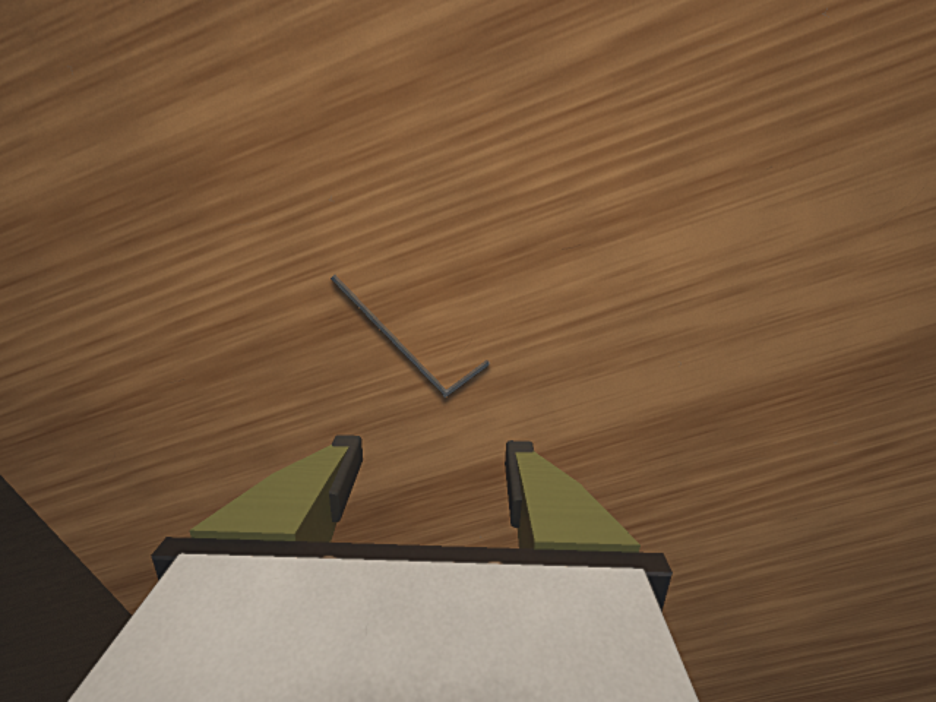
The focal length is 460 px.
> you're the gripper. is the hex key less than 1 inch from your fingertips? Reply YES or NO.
NO
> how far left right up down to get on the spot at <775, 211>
Pointing the fingers straight at the spot at <775, 211> calls for a shift of 5.7 inches right and 2.7 inches up.
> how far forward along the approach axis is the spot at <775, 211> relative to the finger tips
Measured along the approach axis, the fingertips are short of the spot at <775, 211> by 3.3 inches.
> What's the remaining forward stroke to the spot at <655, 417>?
The gripper's remaining advance to be level with the spot at <655, 417> is 3.3 inches.
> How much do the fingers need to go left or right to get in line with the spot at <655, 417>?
The side-to-side move that centers the gripper on the spot at <655, 417> is 4.3 inches right.
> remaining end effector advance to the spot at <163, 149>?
The gripper's remaining advance to be level with the spot at <163, 149> is 3.0 inches.
